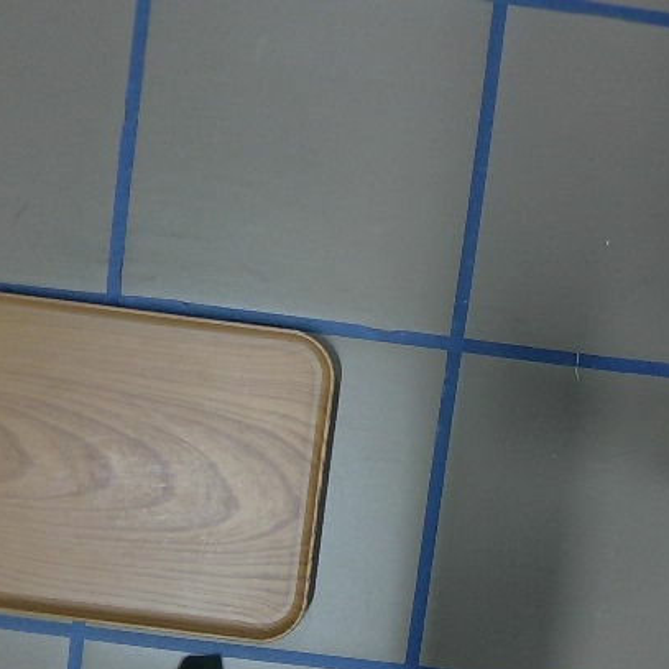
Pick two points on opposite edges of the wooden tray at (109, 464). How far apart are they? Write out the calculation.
Physical size: about 22.4 cm
Edge pixels: (81, 619), (119, 309)
Size in the image = sqrt((119 - 81)^2 + (619 - 309)^2) = 312 px
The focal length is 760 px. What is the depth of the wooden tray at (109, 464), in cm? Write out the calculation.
Depth = focal length * physical size / size in the image = 760 * 22.4 / 312 = 54.6 cm
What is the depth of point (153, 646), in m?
0.550
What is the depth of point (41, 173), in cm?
52.6
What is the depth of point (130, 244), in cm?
53.0
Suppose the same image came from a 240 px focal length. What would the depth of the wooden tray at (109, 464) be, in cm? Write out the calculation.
Depth = focal length * physical size / size in the image = 240 * 22.4 / 312 = 17.2 cm
